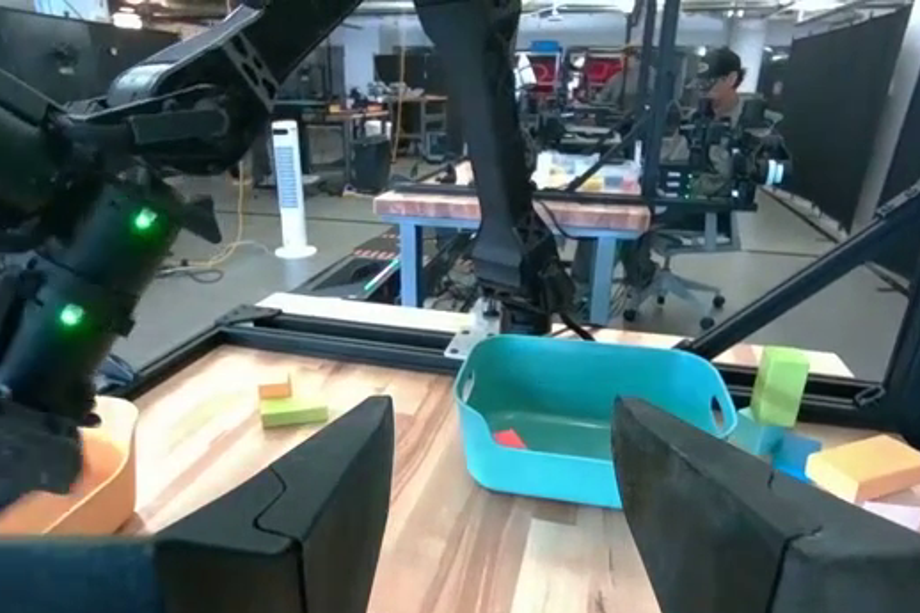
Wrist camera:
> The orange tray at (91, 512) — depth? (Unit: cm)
It's 36.9 centimeters away.
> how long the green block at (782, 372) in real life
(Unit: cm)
It measures roughly 6.7 centimeters.
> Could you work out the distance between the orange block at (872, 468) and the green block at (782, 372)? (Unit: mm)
They're about 179 millimeters apart.
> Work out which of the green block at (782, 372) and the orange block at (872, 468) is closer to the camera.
The orange block is nearer the lens.
